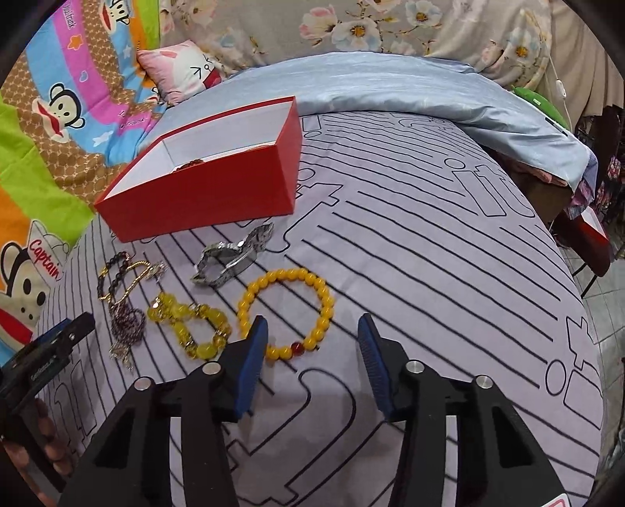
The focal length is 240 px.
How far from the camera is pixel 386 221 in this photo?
0.187 meters

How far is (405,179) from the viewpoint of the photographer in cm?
21.9

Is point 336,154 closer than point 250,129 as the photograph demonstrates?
Yes

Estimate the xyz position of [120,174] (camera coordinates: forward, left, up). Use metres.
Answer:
(0.225, 0.252, 0.115)

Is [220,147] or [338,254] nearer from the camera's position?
[338,254]

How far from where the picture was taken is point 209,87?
80.5 centimetres

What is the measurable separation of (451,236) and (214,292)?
18.8 cm

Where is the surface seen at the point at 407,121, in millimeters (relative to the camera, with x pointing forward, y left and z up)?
(322, -151, 227)

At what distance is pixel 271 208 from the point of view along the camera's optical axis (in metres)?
0.204

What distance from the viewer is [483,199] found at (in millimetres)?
187

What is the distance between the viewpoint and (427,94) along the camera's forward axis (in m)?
0.352

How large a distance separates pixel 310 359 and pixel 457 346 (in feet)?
0.285

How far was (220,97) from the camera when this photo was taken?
1.766 ft

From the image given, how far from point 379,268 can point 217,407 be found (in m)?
0.131

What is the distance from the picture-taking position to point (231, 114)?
285mm

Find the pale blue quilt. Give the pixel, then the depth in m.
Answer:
[390, 85], 0.404 m

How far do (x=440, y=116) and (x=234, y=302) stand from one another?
17.87 inches

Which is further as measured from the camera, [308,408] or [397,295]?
[397,295]
